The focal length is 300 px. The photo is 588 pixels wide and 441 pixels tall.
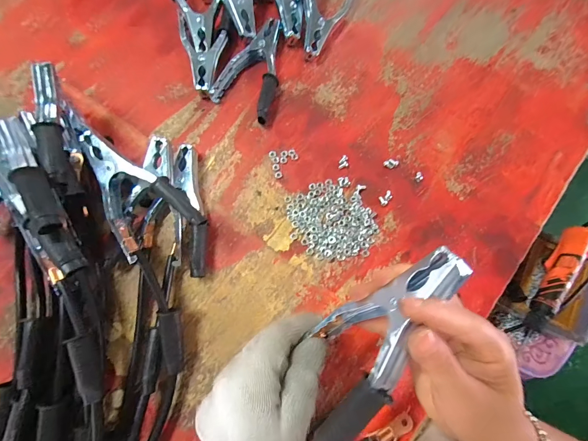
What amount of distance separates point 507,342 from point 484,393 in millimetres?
33

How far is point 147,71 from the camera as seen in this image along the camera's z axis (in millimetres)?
409

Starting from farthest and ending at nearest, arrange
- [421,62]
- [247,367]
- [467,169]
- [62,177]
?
1. [421,62]
2. [467,169]
3. [62,177]
4. [247,367]

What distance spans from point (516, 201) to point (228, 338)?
1.204 feet

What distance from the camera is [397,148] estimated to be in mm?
374

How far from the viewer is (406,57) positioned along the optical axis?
40.8 cm

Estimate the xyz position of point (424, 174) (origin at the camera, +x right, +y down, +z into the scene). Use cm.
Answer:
(15.9, -5.6, 36.5)

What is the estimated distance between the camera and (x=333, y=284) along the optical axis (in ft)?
1.09

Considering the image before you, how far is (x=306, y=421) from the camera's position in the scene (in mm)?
206

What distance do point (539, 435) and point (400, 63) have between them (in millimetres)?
412

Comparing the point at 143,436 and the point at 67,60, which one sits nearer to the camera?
the point at 143,436

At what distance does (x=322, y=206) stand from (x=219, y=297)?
15.4cm

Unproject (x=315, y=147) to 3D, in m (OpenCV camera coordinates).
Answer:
(0.027, -0.091, 0.373)

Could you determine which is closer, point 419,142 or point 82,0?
point 419,142

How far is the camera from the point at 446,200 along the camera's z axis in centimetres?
35.8

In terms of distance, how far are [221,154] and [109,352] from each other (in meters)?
0.25

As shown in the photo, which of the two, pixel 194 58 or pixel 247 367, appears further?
pixel 194 58

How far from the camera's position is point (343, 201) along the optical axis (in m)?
0.35

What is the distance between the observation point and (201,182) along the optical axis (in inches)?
14.26

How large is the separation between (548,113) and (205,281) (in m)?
0.48

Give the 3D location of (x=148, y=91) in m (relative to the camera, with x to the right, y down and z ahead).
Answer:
(-0.194, -0.172, 0.400)

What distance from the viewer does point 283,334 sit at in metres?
0.22

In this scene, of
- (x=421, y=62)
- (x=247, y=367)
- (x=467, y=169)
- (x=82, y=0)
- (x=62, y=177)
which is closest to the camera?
(x=247, y=367)
